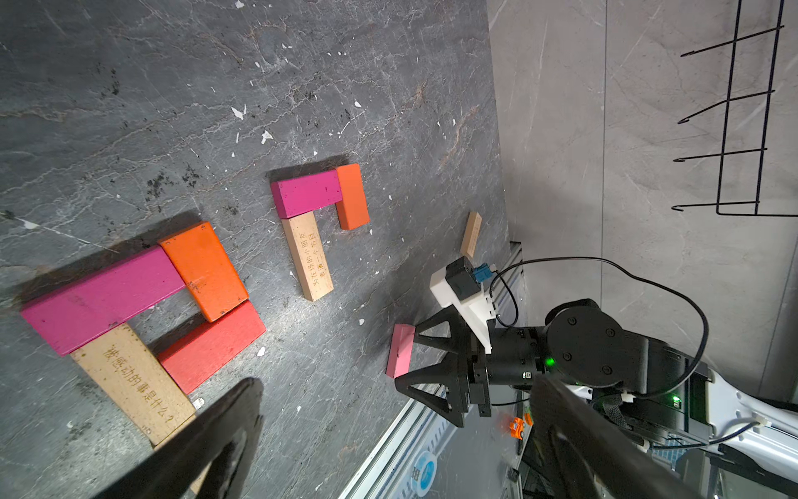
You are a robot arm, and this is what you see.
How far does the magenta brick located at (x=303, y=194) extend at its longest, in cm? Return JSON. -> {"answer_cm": 6.0}
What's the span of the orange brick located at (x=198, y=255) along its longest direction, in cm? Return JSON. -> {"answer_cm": 5.9}
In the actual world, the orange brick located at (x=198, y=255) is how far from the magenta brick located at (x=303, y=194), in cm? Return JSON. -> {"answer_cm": 8.7}
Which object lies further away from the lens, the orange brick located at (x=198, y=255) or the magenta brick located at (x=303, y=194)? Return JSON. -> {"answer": "magenta brick"}
